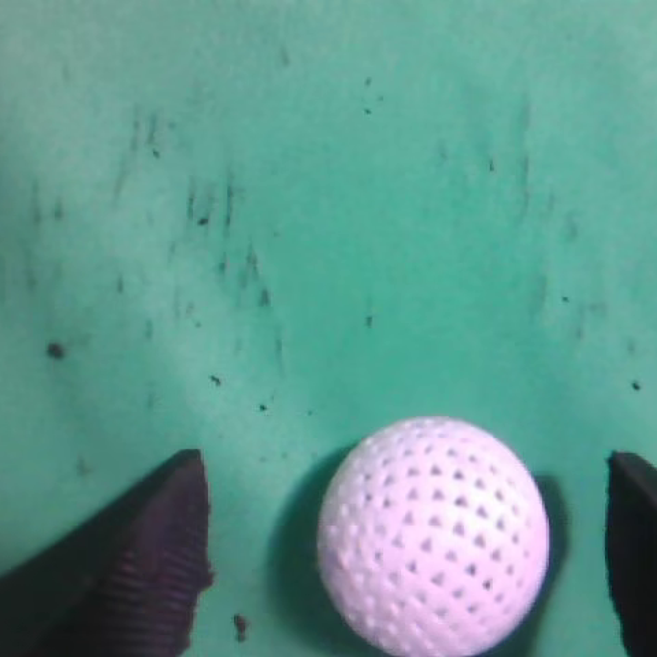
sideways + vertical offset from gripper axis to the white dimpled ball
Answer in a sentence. Pointing the fingers straight at the white dimpled ball calls for a shift of 0.2 in right and 0.0 in down.
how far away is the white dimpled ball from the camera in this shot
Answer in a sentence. In camera coordinates, the white dimpled ball has a depth of 4.0 in.
